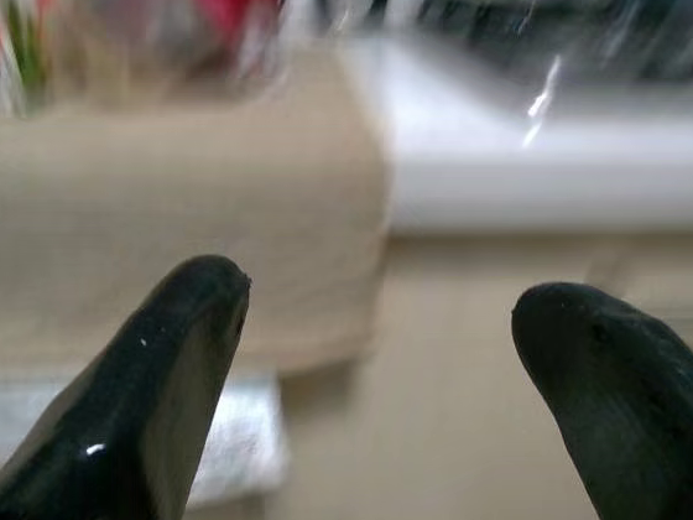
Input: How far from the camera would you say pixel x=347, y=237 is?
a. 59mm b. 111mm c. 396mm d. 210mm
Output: d
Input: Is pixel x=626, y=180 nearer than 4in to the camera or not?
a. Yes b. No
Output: b
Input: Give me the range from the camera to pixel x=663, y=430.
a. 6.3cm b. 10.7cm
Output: a
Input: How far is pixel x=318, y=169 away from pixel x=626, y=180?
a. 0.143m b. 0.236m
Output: a
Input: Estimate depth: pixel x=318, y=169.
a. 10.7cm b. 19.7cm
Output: b
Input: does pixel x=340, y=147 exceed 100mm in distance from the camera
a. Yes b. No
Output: a
